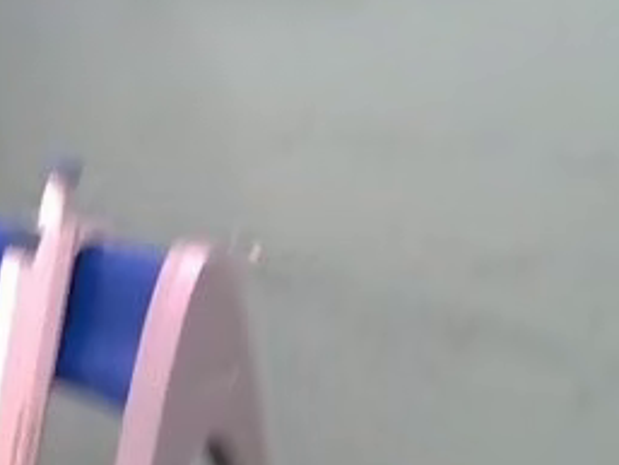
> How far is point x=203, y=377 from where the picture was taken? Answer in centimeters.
38.7
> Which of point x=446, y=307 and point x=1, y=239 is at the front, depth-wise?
point x=1, y=239
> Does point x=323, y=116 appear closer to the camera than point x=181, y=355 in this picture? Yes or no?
No
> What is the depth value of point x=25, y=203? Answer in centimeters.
103.2
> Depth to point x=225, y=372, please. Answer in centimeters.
39.7
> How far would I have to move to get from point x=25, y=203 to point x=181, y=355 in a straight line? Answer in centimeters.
71.1
